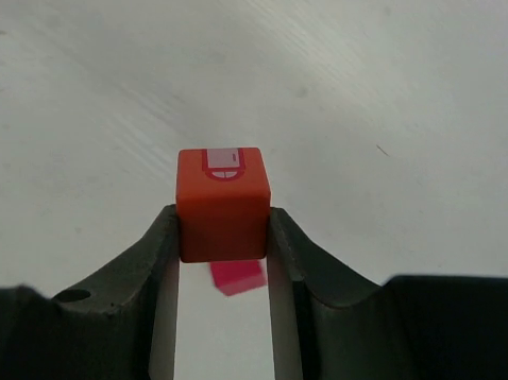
[request] How wide do my fingers need to spread to hold the orange block at (x=221, y=183) (inches)?
[reply] Looks like 1.2 inches.
[request] Please estimate how far the orange block at (x=221, y=183) lies from the red wood block at (x=234, y=276). Use inches.
[reply] Looks like 4.9 inches.
